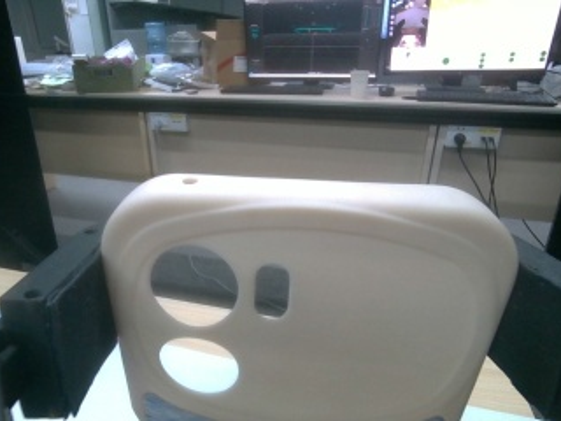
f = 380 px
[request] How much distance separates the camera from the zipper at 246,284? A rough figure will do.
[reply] no zipper in view
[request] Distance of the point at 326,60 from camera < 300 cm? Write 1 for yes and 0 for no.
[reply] 1
